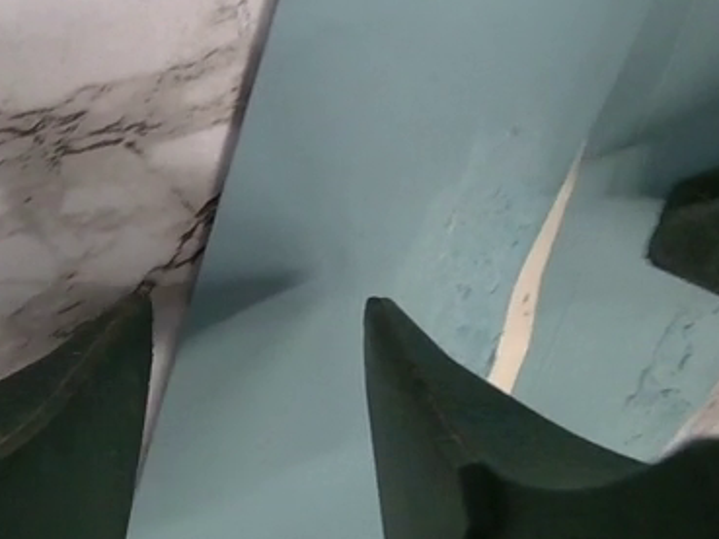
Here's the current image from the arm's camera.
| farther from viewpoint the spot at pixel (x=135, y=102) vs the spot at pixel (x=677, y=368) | the spot at pixel (x=677, y=368) |
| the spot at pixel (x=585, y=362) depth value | 230 millimeters |
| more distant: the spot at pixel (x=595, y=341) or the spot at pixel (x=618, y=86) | the spot at pixel (x=595, y=341) |
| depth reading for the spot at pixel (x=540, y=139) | 184 millimeters |
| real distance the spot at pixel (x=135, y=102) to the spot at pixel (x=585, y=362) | 155 millimeters |
